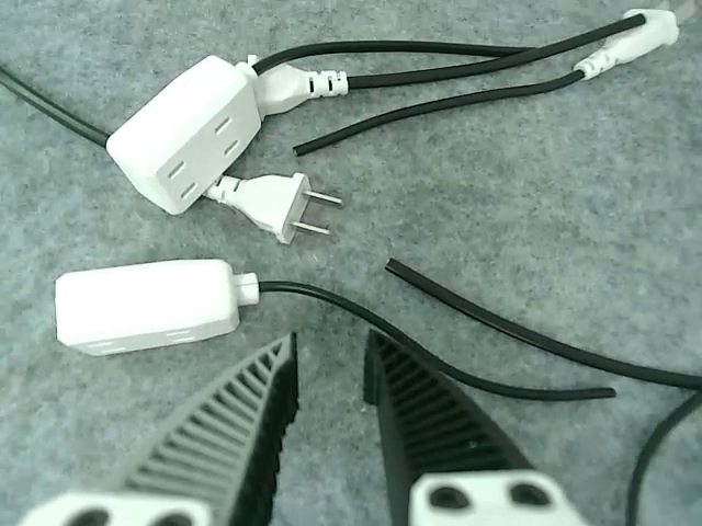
Estimate the true distance between the point at (273,399) and the point at (556,358). A rough figure will do.
=> Somewhere around 5in.
How far from the point at (363,220) is the point at (690,182)? A rough figure will do.
=> I get 5in.
What's the as-the-crow-flies distance from the point at (346,345) to the point at (697,159)? A rough figure will do.
=> 7in or so.
Work out how far the point at (273,399) is from the camera's viewpoint. A rough figure will do.
=> The depth is 4in.
